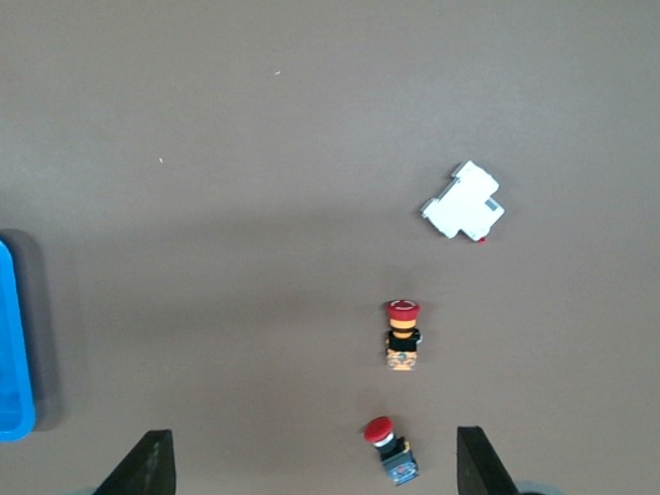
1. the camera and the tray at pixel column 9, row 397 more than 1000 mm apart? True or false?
false
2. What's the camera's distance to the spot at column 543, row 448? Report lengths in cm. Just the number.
58.3
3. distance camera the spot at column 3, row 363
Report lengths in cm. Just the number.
61.7
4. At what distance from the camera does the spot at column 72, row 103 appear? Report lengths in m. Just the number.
0.562
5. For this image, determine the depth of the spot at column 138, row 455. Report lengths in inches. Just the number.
5.1
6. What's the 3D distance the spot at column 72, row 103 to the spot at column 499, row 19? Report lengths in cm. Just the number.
48.4
